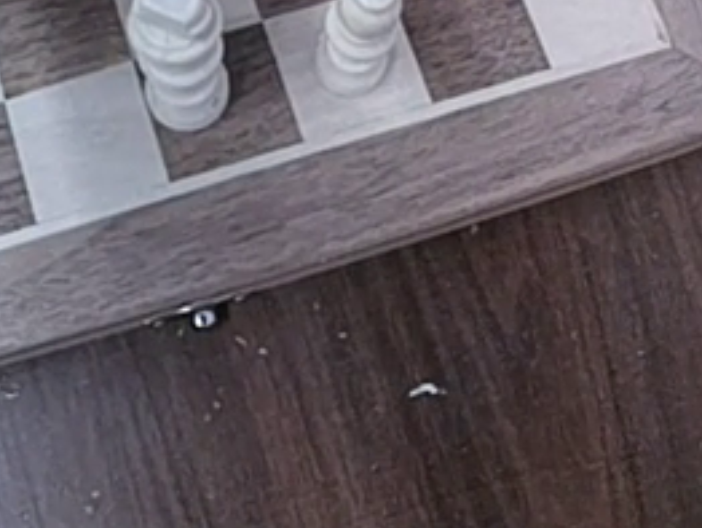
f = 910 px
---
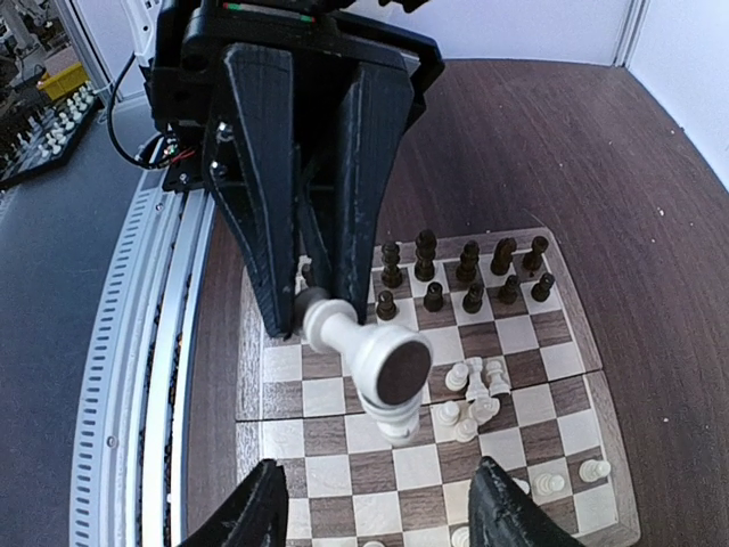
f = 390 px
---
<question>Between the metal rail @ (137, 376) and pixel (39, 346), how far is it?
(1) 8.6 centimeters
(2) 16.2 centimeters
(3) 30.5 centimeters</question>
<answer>2</answer>
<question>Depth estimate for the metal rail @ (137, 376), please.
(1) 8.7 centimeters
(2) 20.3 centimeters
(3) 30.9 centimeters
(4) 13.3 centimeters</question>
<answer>3</answer>
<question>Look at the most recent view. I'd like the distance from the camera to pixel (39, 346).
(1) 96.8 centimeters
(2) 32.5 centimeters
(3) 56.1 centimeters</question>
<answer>2</answer>
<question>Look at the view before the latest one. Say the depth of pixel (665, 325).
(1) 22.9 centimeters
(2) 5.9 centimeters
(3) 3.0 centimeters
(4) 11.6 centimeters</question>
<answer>1</answer>
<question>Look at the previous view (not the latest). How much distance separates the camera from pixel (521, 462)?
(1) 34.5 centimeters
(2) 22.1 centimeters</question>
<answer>2</answer>
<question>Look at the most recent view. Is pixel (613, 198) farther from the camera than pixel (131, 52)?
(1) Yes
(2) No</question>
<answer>2</answer>
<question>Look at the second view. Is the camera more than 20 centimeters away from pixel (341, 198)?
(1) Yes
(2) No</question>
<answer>2</answer>
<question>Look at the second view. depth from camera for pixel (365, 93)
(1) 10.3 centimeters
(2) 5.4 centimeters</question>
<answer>1</answer>
